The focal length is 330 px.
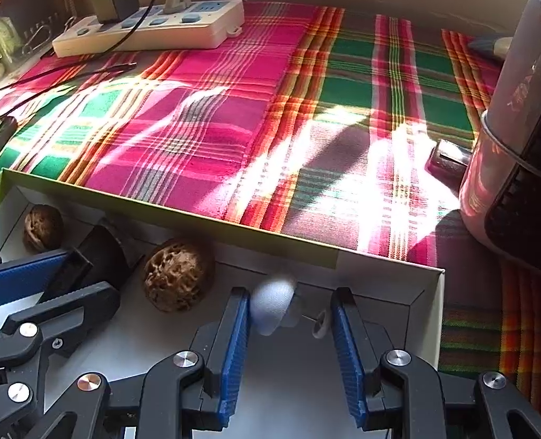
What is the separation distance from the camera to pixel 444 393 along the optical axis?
0.216ft

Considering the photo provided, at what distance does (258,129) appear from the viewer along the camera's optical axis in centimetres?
19.5

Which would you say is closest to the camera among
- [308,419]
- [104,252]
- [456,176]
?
[308,419]

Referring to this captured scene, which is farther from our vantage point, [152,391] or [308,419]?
[308,419]

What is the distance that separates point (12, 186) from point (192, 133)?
0.418 feet

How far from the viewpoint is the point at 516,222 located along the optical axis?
10.5 cm

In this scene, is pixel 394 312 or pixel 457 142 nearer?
pixel 394 312

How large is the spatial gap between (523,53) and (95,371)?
0.21 meters

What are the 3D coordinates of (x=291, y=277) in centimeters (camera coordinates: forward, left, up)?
(11.5, -0.7, -2.1)

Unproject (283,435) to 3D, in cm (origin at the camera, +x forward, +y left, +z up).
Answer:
(10.2, -0.4, -8.1)

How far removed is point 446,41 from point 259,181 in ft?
0.89

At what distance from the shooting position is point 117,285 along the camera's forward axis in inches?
5.40

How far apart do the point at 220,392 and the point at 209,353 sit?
0.01 m

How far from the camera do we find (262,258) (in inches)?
4.97

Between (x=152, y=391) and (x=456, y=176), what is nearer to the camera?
(x=152, y=391)

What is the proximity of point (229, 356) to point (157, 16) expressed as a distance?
34.2 centimetres

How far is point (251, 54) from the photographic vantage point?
25.4cm

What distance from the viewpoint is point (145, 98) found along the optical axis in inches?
8.89

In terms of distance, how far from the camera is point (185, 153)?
0.19 meters

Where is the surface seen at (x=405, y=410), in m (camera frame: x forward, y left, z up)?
(0.060, -0.030, -0.044)

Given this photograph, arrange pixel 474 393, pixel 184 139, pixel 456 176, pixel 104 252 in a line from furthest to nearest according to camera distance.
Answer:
pixel 184 139 > pixel 456 176 > pixel 104 252 > pixel 474 393

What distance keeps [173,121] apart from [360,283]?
0.16 meters

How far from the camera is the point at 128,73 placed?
0.25 metres
